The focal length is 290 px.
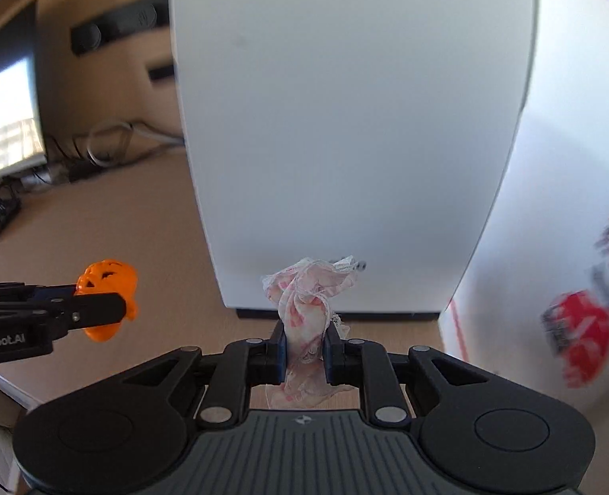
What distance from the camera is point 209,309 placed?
0.986 ft

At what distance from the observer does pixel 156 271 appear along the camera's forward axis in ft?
1.150

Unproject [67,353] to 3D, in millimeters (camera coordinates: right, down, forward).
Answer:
(-280, 122, 256)

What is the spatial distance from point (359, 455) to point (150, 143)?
2.217ft

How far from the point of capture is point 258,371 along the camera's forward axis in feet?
0.290

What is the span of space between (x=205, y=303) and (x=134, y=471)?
283 mm

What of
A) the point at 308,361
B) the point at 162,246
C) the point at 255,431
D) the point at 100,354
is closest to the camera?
the point at 255,431

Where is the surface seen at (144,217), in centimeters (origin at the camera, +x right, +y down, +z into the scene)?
(-26.8, -5.3, 45.3)

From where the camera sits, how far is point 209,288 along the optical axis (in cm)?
32.3

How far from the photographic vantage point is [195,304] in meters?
0.306

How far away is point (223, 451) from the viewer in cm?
4.5

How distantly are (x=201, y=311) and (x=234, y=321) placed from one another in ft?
0.133

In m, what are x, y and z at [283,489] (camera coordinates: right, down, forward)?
(-0.003, 0.039, 0.037)

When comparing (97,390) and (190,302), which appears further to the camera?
(190,302)

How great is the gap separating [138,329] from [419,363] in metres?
0.302

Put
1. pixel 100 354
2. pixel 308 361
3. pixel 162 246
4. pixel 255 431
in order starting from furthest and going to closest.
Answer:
pixel 162 246 → pixel 100 354 → pixel 308 361 → pixel 255 431

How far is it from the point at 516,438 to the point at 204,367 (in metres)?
0.083

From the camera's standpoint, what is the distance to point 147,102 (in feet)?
1.643

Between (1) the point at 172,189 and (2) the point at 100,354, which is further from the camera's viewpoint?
(1) the point at 172,189

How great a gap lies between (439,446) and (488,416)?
1.5cm

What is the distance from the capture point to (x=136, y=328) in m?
0.285

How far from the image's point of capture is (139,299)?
0.317 meters

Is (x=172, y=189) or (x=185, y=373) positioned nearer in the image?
(x=185, y=373)
